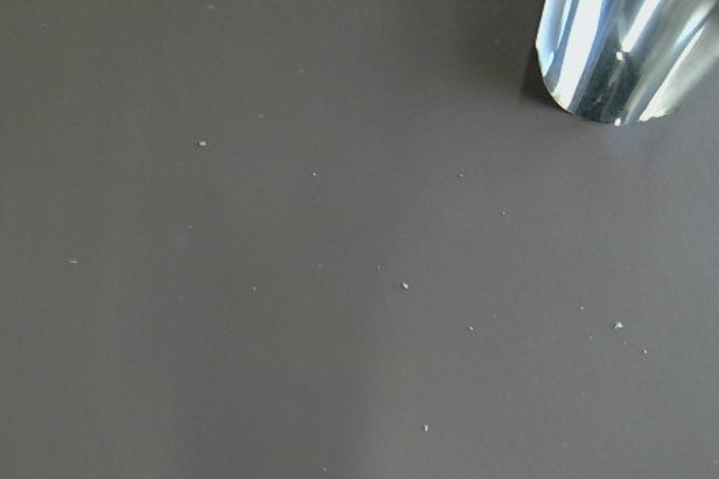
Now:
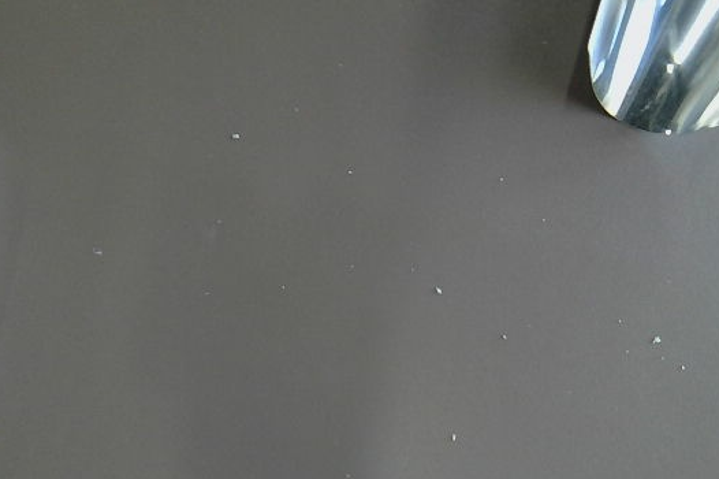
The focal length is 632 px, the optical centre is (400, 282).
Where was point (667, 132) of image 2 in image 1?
[618, 121]
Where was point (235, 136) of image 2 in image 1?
[202, 143]
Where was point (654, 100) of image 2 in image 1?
[605, 92]
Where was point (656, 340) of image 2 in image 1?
[618, 325]
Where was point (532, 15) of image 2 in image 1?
[484, 15]
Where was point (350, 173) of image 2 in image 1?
[315, 174]
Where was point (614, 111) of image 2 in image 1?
[566, 105]
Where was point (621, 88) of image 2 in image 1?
[571, 81]
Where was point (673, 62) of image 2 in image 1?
[622, 50]
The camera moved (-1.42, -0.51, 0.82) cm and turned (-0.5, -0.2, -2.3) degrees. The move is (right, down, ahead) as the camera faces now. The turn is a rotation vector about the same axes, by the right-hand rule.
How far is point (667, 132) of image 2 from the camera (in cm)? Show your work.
In image 1: (618, 121)
Lens distortion: small
Without the rotation = (618, 121) rotated by (0.5, 0.2, 2.3) degrees = (627, 124)
Disparity in x = 627 - 667 = -40 px
Pixels from centre = 627 - 400 = 227 px
Depth = (focal length * move right - pixels from centre * move ahead) / disparity = (632 * (-1.42) - 227 * 0.82) / (-40) = (-897.44 - 186.14) / (-40) = -1083.58 / (-40) = 27.1 cm
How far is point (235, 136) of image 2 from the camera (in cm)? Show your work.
In image 1: (202, 143)
Lens distortion: small
Without the rotation = (202, 143) rotated by (0.5, 0.2, 2.3) degrees = (210, 130)
Disparity in x = 210 - 235 = -25 px
Pixels from centre = 210 - 400 = -190 px
Depth = (focal length * move right - pixels from centre * move ahead) / disparity = (632 * (-1.42) - (-190) * 0.82) / (-25) = (-897.44 - (-155.8)) / (-25) = -741.64 / (-25) = 29.7 cm
